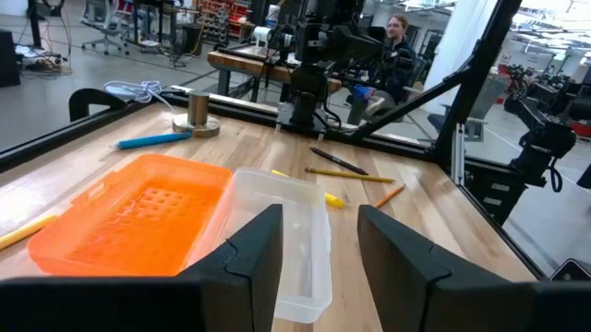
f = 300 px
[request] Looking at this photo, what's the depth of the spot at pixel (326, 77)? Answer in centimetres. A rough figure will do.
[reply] It's 71 centimetres away.
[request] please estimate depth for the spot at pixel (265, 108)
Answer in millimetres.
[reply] It's about 832 millimetres away.
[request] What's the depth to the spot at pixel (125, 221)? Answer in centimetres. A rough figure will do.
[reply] The camera is 35 centimetres from the spot at pixel (125, 221).
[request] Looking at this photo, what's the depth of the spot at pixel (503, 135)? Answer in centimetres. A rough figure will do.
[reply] It's 352 centimetres away.
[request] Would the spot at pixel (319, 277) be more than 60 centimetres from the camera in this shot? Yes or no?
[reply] no
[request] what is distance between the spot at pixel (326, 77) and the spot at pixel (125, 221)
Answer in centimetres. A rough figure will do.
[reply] Just about 53 centimetres.
